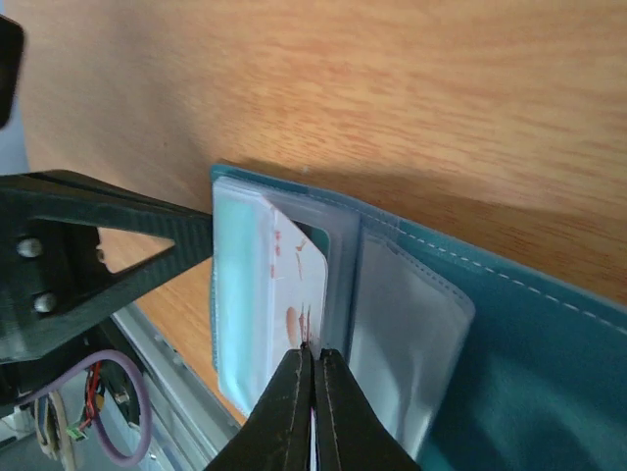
measured depth of point x=318, y=179 (centimeters) = 12.4
estimated depth of point x=518, y=141 (centimeters) = 8.0
point x=329, y=427 z-depth (centimeters) = 6.2
deeper object, point x=303, y=73 vs point x=588, y=276 = point x=303, y=73
estimated depth of point x=305, y=98 (centimeters) = 12.1
camera range to point x=335, y=217 (centimeters) = 10.8
